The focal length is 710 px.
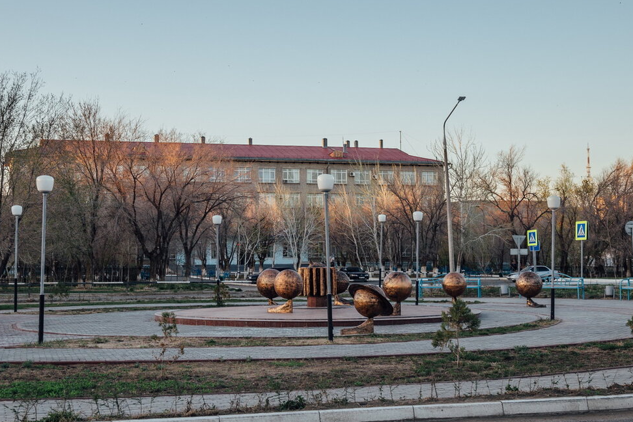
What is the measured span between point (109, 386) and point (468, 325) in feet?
28.9

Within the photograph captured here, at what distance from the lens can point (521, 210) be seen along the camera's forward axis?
227 feet

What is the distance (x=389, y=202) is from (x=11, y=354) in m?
46.9

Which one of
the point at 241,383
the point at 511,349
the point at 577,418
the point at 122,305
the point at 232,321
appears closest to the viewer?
the point at 577,418

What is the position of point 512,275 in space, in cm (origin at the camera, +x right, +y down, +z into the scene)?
(1415, 464, 5186)

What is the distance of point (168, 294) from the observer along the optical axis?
35098 millimetres

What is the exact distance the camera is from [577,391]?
830 centimetres

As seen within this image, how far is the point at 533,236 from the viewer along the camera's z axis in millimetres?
29345

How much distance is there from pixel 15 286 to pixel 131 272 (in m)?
26.6

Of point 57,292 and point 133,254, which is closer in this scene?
point 57,292

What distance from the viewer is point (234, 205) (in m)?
48.7

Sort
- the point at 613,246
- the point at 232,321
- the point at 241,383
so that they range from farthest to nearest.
the point at 613,246, the point at 232,321, the point at 241,383

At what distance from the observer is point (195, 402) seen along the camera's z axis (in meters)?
7.85

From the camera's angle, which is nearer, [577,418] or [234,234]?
[577,418]

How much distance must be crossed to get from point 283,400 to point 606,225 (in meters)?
49.9

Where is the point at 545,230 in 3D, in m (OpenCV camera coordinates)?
(19.87, 1.72, 62.30)

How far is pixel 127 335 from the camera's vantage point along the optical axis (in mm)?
15792

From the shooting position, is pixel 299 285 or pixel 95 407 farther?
pixel 299 285

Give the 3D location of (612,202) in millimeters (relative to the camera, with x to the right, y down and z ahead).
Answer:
(21912, -613, 53252)

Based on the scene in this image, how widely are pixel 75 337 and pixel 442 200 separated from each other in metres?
42.4

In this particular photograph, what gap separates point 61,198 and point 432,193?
3078cm

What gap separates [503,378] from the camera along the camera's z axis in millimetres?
9427

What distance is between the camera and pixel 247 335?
1563 cm
